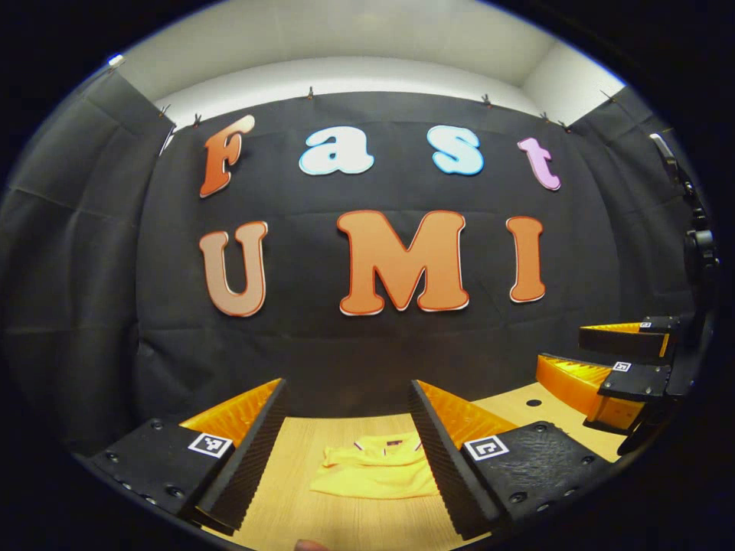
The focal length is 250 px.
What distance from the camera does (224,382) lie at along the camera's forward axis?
443 mm

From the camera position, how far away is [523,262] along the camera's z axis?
0.464 m

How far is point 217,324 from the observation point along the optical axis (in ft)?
1.512

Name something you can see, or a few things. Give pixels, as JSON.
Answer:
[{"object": "table", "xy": [322, 520]}, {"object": "shirt", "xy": [374, 474]}]

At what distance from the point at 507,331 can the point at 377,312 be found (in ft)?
0.992

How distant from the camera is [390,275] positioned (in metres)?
0.444

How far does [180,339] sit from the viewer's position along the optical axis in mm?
449

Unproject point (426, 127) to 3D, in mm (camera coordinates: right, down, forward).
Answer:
(145, -390, 462)

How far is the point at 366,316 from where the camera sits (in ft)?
1.500

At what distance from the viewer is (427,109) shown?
463 mm

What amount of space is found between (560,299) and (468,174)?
1.342 feet

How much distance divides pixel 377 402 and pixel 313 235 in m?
0.421

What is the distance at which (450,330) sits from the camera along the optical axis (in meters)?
0.471

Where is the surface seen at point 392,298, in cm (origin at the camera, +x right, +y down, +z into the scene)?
(4.6, 4.8, 44.3)

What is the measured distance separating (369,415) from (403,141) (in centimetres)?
69.3
